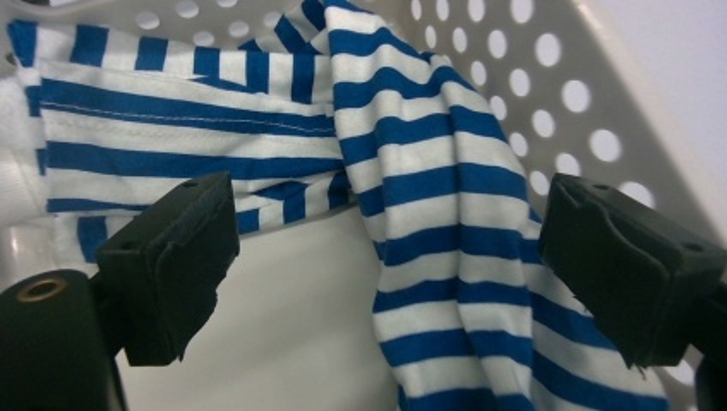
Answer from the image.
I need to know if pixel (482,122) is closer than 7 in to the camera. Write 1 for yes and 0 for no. 1
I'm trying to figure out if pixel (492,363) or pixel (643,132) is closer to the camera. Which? pixel (643,132)
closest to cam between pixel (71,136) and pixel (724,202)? pixel (71,136)
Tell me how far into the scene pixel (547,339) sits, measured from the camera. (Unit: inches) about 4.5 in
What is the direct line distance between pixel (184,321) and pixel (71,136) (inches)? about 3.7 in
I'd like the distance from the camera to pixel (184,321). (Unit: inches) about 2.8 in
